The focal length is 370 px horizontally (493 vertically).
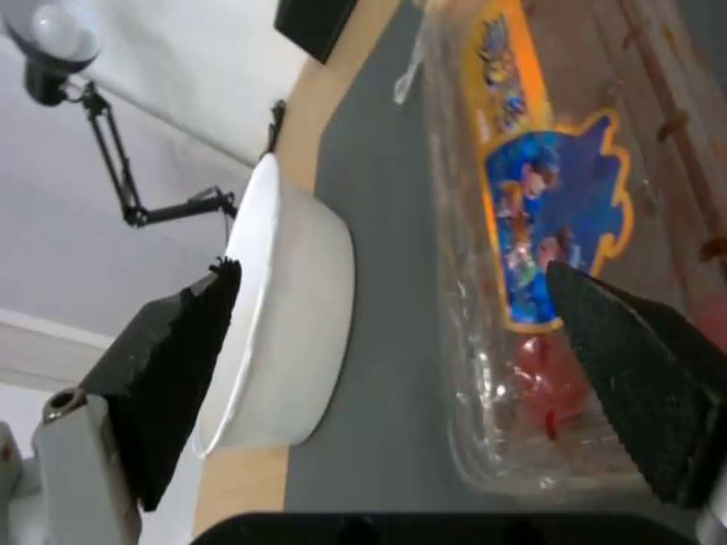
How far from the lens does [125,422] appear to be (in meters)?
0.072

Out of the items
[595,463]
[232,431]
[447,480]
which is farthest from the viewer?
[232,431]

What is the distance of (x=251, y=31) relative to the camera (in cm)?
74.8

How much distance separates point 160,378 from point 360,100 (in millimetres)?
408

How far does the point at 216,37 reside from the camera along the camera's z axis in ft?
2.495

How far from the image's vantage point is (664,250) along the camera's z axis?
137mm

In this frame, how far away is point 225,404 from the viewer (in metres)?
0.412

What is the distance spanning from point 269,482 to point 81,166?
3.002 ft

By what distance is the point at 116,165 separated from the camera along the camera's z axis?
2.735 feet

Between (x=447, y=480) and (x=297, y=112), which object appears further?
(x=297, y=112)

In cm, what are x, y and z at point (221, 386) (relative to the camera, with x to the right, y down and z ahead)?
(-16.6, 10.0, 42.7)

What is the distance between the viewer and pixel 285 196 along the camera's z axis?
30.9cm

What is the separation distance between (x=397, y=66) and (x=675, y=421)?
358 millimetres

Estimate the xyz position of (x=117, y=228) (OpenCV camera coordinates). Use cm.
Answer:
(-69.7, -9.0, 103.6)

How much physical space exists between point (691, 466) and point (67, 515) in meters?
0.109

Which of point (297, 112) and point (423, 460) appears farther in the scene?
point (297, 112)

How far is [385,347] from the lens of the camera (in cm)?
28.4

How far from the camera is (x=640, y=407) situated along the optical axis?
8.2cm

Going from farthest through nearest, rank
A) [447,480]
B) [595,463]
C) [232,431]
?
[232,431]
[447,480]
[595,463]

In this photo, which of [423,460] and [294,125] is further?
[294,125]

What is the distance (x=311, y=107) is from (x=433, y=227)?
45.9cm

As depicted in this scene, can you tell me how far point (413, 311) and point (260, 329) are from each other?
4.34 inches

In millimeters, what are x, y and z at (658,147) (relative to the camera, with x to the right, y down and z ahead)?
(118, -37, 148)
